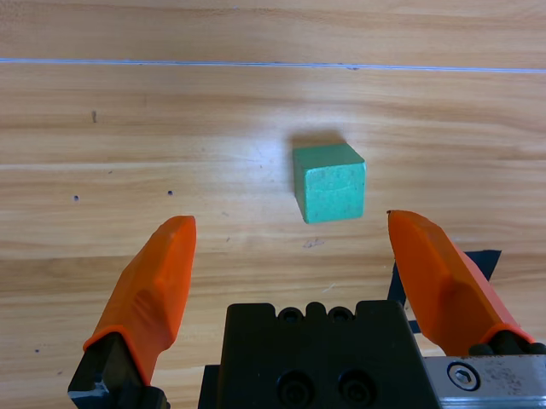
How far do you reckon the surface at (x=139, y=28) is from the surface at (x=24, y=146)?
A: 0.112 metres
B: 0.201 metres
A
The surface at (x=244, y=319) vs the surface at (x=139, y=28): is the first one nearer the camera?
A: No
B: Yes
B
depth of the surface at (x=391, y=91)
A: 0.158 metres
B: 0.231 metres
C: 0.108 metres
B
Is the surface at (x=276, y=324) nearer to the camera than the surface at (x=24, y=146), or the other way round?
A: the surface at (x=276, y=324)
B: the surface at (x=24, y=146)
A
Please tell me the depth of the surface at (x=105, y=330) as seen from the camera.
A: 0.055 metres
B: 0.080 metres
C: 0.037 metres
B
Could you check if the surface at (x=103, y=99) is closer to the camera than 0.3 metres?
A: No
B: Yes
B
